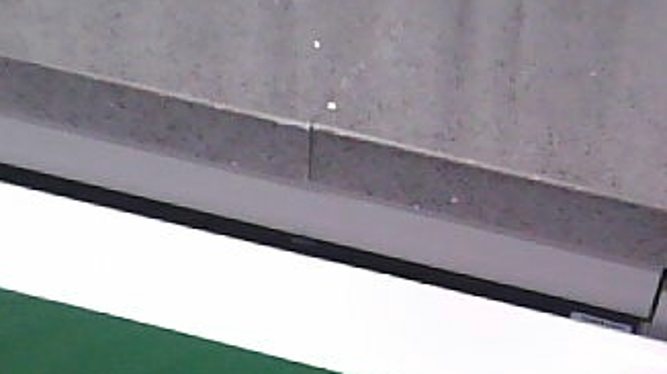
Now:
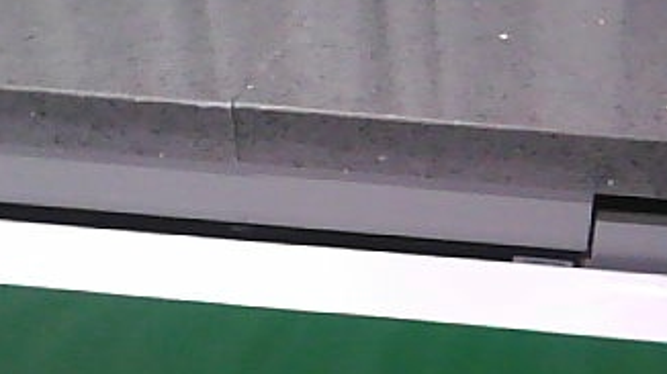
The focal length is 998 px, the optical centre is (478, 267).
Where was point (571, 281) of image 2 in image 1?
[628, 350]
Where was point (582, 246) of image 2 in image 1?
[644, 312]
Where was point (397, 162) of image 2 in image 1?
[469, 206]
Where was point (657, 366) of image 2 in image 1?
out of view
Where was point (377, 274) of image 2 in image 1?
[433, 311]
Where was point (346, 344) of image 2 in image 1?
out of view
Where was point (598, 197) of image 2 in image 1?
out of view
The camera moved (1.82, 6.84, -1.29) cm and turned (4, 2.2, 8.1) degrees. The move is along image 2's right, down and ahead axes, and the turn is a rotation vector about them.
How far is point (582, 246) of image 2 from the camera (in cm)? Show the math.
Match in image 1: (644, 312)
Lens distortion: small
With the camera's turn undone = (644, 312) rotated by (-4, -2.2, -8.1) degrees = (615, 360)
Shift in y = 360 - 246 = 114 px
Pixels from centre = 360 - 267 = 93 px
Depth = (focal length · move down - pixels from centre · move ahead) / shift = (998 · 6.84 - 93 · (-1.29)) / 114 = (6826.32 - (-119.97)) / 114 = 6946.29 / 114 = 60.9 cm
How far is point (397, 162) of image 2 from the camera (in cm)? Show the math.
Match in image 1: (469, 206)
Lens distortion: small
With the camera's turn undone = (469, 206) rotated by (-4, -2.2, -8.1) degrees = (427, 280)
Shift in y = 280 - 162 = 118 px
Pixels from centre = 280 - 267 = 13 px
Depth = (focal length · move down - pixels from centre · move ahead) / shift = (998 · 6.84 - 13 · (-1.29)) / 118 = (6826.32 - (-16.77)) / 118 = 6843.09 / 118 = 58.0 cm
